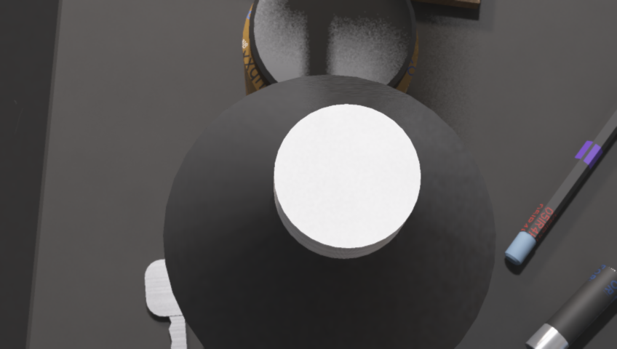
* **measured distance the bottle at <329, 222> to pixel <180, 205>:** 8.0 centimeters
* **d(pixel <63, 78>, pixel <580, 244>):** 24.5 centimeters
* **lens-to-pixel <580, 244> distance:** 57.9 centimeters
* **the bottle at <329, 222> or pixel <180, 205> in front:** The bottle at <329, 222>
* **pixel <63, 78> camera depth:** 58.8 centimeters
